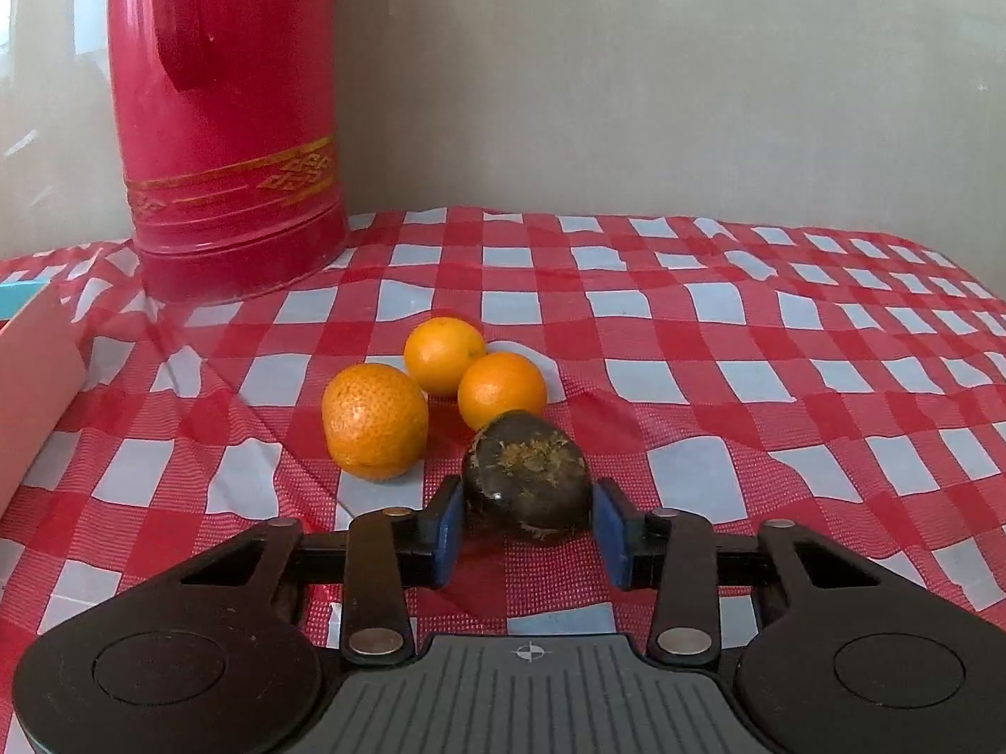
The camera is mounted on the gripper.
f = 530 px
Which one is less deep in the scene, the dark brown fruit or the red flask? Tell me briefly.
Answer:
Closer: the dark brown fruit
How much distance separates the camera from the checked desk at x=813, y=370, in inches? Tell me briefly.
Answer:
9 inches from the camera.
In this image, is the dark brown fruit narrower than 0.8 inches? Answer yes or no.
Answer:
no
